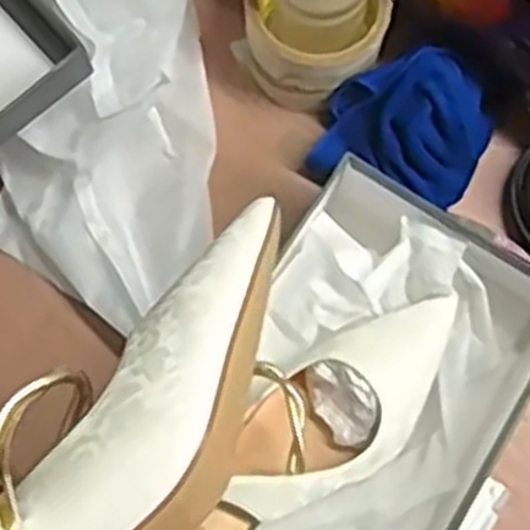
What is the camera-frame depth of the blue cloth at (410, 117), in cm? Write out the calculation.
Opposite edges: (313, 144), (490, 143)
Actual span parallel to the image plane ≈ 11.3 cm
Span in pixels = √((490 − 313)² + (144 − 143)²) = 177 px
Focal length ≈ 980 px
Depth = focal length × actual span / span in pixels = 980 × 11.3 / 177 = 62.6 cm
